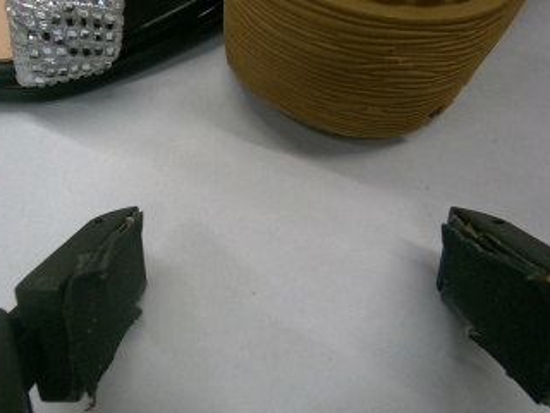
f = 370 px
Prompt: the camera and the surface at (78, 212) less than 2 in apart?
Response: No

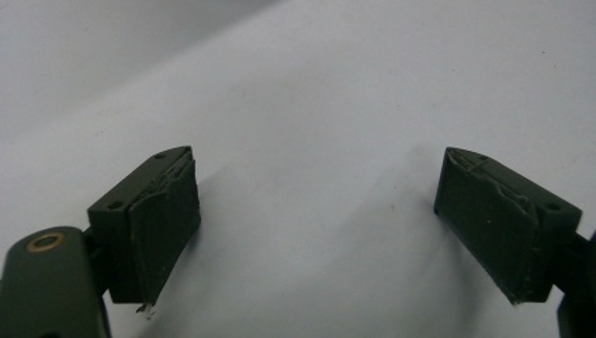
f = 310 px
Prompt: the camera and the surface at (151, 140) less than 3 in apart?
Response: No

